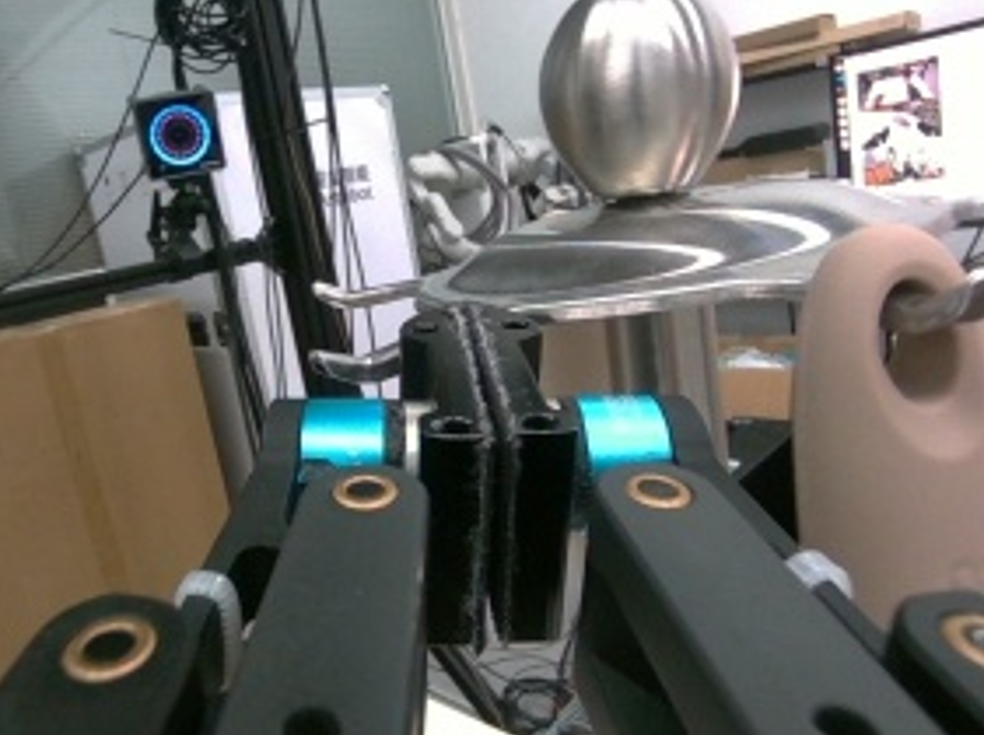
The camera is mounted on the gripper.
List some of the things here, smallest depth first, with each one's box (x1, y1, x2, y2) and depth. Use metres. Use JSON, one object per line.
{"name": "camera with blue light", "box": [133, 91, 224, 178], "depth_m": 1.189}
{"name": "cardboard box", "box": [721, 336, 795, 420], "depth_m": 2.386}
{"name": "whiteboard", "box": [81, 84, 417, 399], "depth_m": 2.428}
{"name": "cardboard box", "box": [700, 147, 826, 186], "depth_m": 2.658}

